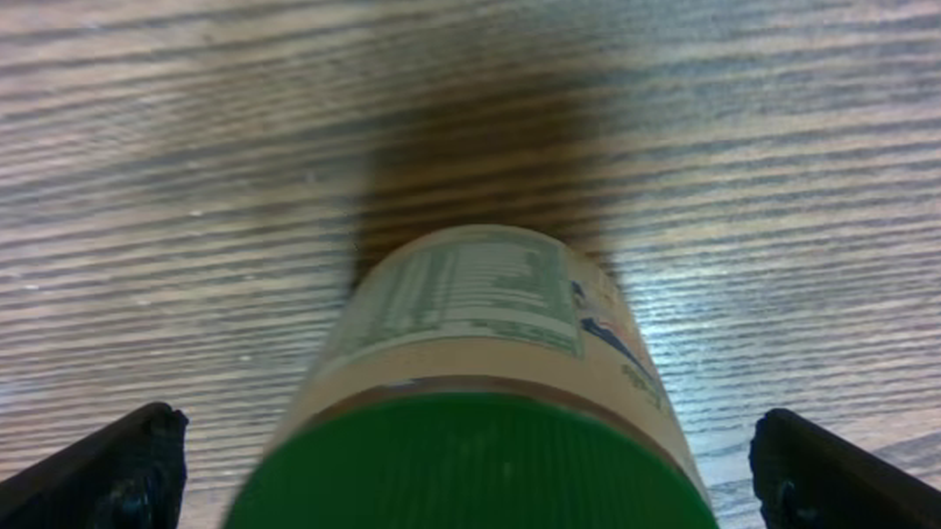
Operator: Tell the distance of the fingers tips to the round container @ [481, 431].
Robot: Close to 3.6 centimetres.
